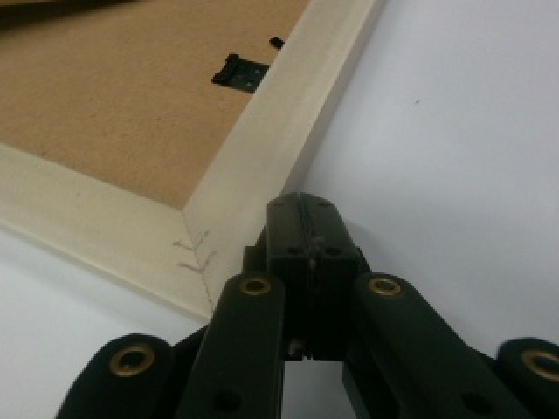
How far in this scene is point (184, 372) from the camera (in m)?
0.059

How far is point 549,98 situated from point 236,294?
13.8 centimetres

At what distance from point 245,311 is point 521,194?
0.337ft

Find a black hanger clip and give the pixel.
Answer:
[240,70]

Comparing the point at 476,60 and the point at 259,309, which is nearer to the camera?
the point at 259,309

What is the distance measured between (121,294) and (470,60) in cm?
15.1

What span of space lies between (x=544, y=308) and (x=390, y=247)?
0.139ft

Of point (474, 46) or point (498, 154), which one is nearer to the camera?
point (498, 154)

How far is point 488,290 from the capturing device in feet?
0.357

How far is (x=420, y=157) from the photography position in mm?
131

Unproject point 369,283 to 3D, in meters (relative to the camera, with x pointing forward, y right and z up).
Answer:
(0.074, 0.017, -0.014)

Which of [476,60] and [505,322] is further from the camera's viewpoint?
[476,60]

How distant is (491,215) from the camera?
120 mm

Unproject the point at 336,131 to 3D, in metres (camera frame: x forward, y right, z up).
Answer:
(0.130, 0.019, 0.026)

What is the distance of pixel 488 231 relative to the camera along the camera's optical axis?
4.63 inches

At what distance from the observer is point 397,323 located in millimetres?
63

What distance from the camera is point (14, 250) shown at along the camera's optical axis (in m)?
0.105

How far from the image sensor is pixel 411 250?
116 millimetres
